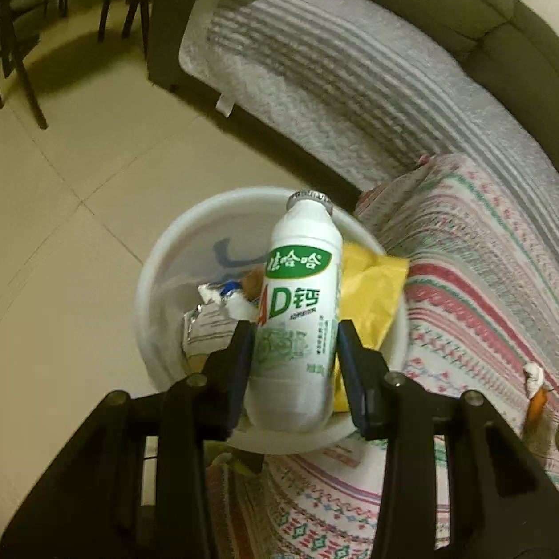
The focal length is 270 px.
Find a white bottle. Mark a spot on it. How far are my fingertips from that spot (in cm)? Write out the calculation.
Where the fingertips would meet: pixel (294, 332), depth: about 13.1 cm
White bottle: pixel (289, 391), depth: about 9.4 cm
Ahead = object depth - fingertip depth = 9.4 - 13.1 = -3.7 cm
Right of the fingertips: about -0.2 cm
Down from the fingertips: about 1.4 cm
Distance = sqrt(ahead^2 + right^2 + down^2) = sqrt((-3.7)^2 + (-0.2)^2 + 1.4^2) = 4.0 cm
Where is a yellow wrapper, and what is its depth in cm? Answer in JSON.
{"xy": [371, 278], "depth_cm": 18.9}
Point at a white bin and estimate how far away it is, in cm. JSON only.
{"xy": [220, 238], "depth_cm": 22.7}
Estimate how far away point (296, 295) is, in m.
0.11
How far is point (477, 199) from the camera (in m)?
0.29
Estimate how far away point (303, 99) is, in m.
0.44
